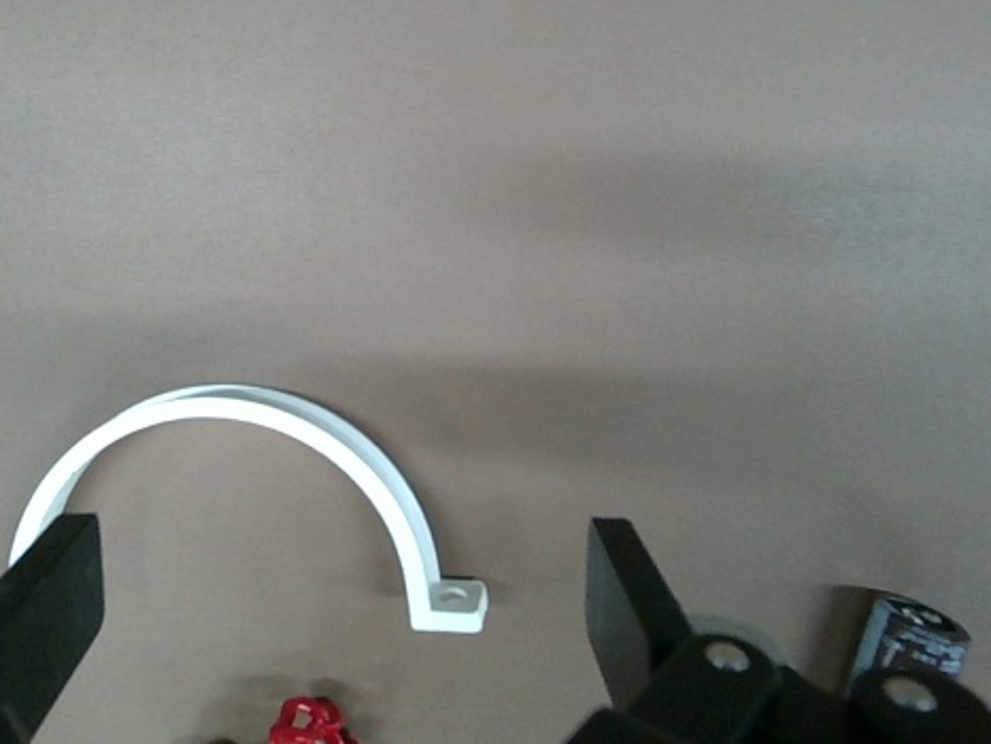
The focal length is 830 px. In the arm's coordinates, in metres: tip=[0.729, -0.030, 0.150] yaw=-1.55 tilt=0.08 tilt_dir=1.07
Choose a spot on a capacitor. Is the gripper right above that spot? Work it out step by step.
Capacitor: at (900, 643)
Where the gripper would land: (396, 393)
Gap right in the image ≈ 0.177 m
Gap up in the image ≈ -0.084 m
Image right, in the arm's axes = (cos(yaw), sin(yaw)) = (cos(-1.55), sin(-1.55)) = (0.021, -1.000)
Image up, in the arm's axes = (-sin(yaw), cos(yaw)) = (1.000, 0.021)
Move = gap right * image right + gap up * image up = 0.177 * (0.021, -1.000) + (-0.084) * (1.000, 0.021) = (-0.080, -0.179) m
New position = tip + move = (0.729, -0.030) + (-0.080, -0.179) = (0.649, -0.209) m
Length of the move = sqrt((-0.080)^2 + (-0.179)^2) = 0.196 m
Lined up (within 0.02 m)? 0.196 >= 0.02, so no
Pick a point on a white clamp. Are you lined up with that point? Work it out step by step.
White clamp: at (373, 472)
Where the gripper would land: (396, 393)
Gap right in the image ≈ -0.006 m
Gap up in the image ≈ -0.023 m
Image right, in the arm's axes = (cos(yaw), sin(yaw)) = (cos(-1.55), sin(-1.55)) = (0.021, -1.000)
Image up, in the arm's axes = (-sin(yaw), cos(yaw)) = (1.000, 0.021)
Move = gap right * image right + gap up * image up = -0.006 * (0.021, -1.000) + (-0.023) * (1.000, 0.021) = (-0.023, 0.006) m
New position = tip + move = (0.729, -0.030) + (-0.023, 0.006) = (0.706, -0.024) m
Length of the move = sqrt((-0.023)^2 + 0.006^2) = 0.024 m
Lined up (within 0.02 m)? 0.024 >= 0.02, so no
